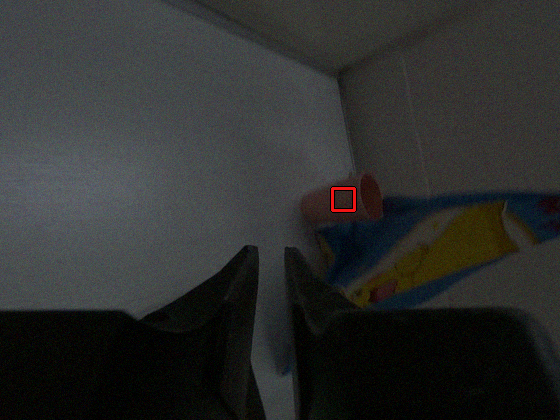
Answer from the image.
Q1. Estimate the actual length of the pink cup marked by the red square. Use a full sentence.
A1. The span of the pink cup marked by the red square along its longest direction is 143mm.

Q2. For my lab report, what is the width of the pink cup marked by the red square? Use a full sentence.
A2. The breadth of the pink cup marked by the red square is about 72mm.

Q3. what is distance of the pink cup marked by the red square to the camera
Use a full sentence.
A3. The photo places the pink cup marked by the red square at a depth of 569mm.

